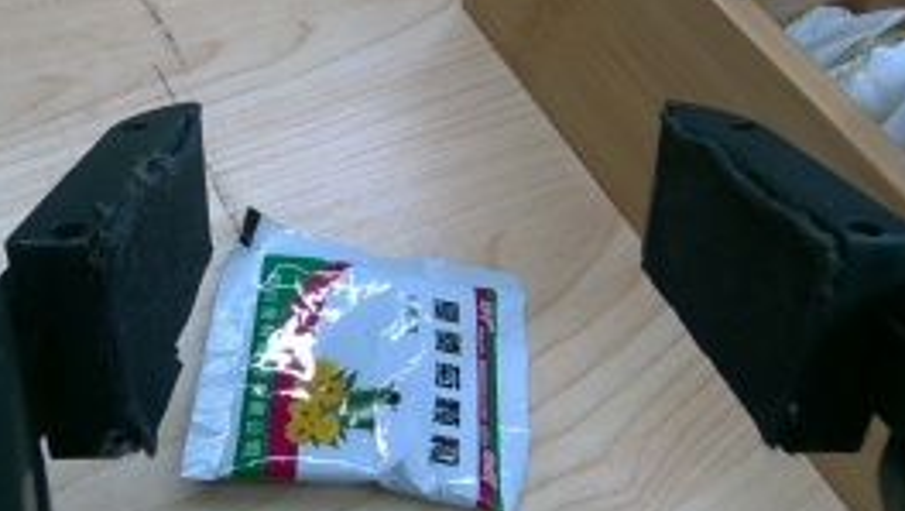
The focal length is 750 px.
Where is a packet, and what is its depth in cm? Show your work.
Pixel: (365, 365)
Endpoints: (206, 344), (526, 383)
Size in the image = √((526 - 206)² + (383 - 344)²) = 322 px
Physical size ≈ 8.0 cm
Distance = focal length · physical size / size in the image = 750 · 8.0 / 322 = 18.6 cm
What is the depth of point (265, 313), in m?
0.180
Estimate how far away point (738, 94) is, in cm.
18.7
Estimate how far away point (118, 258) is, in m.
0.075
